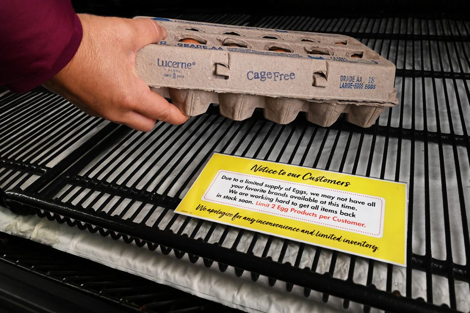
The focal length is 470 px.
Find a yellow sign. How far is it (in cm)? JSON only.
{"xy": [303, 206], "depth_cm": 47.0}
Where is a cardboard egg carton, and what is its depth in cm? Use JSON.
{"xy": [267, 73], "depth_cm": 49.8}
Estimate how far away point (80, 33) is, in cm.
42.3
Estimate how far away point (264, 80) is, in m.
0.501
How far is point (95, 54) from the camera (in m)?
0.430
